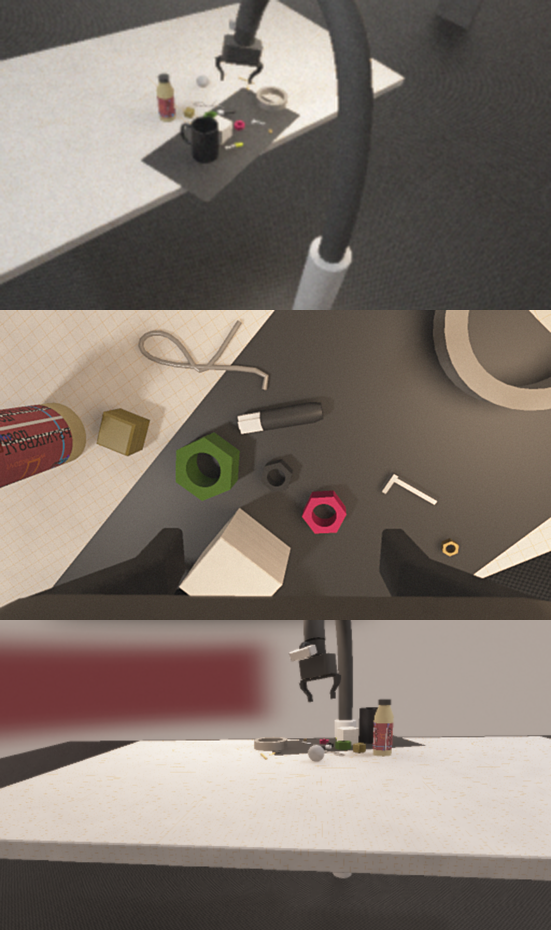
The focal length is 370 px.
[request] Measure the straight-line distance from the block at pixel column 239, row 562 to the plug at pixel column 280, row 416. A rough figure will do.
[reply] 94 mm
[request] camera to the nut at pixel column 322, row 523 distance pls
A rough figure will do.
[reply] 255 mm
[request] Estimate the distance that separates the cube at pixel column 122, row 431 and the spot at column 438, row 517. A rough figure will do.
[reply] 220 mm
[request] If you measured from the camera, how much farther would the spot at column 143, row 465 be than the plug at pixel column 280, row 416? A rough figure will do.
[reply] 38 mm
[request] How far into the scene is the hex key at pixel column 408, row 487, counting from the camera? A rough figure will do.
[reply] 242 mm
